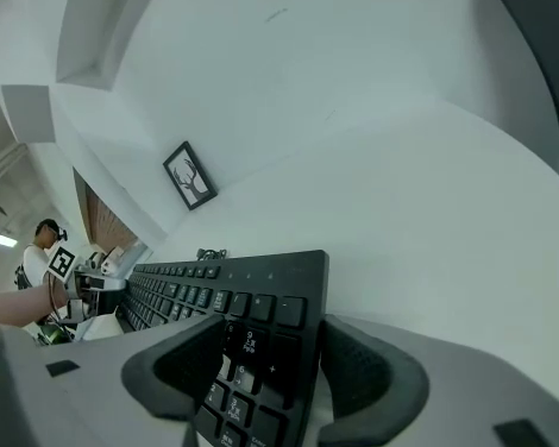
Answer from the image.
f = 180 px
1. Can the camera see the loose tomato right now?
no
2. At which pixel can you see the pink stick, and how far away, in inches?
I don't see any pink stick in this image.
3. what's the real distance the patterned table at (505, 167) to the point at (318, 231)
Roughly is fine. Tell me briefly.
This photo doesn't show any patterned table.
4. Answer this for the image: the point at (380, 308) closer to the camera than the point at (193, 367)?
no
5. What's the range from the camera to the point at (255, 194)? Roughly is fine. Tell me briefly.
Along the camera's viewing axis, the point at (255, 194) is 14 inches out.
